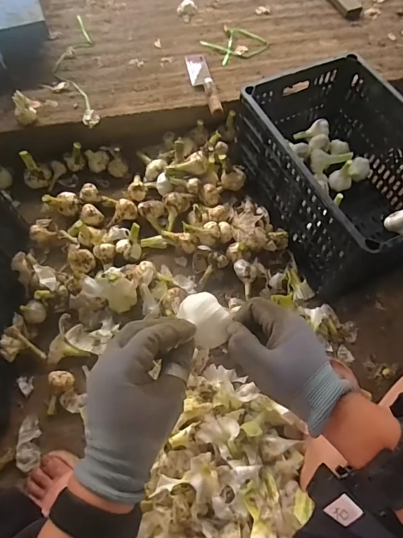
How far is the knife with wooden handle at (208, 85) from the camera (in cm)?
90.1
